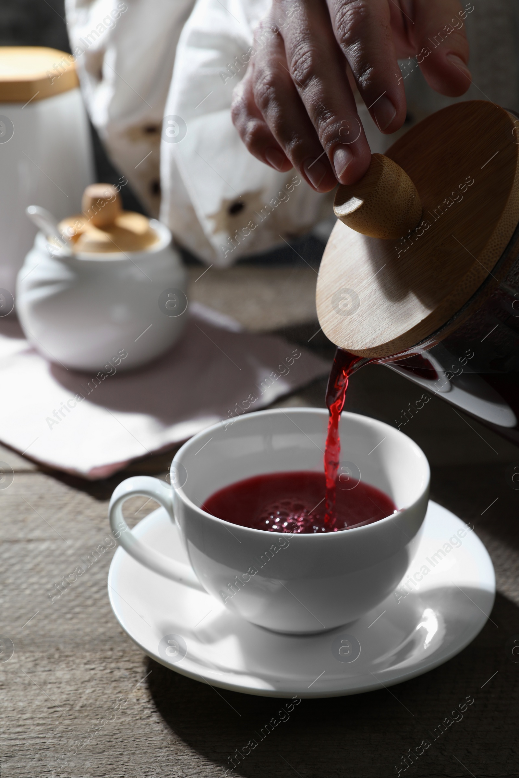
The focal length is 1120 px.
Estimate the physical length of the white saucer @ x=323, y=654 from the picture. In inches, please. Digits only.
5.4
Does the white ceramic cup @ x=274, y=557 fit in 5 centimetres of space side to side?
No.
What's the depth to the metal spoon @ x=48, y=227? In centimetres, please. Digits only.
64.8
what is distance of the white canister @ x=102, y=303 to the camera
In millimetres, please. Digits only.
639
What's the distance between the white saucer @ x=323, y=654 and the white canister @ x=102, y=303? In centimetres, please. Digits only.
29.1
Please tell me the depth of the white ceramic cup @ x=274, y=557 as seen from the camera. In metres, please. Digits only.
0.398
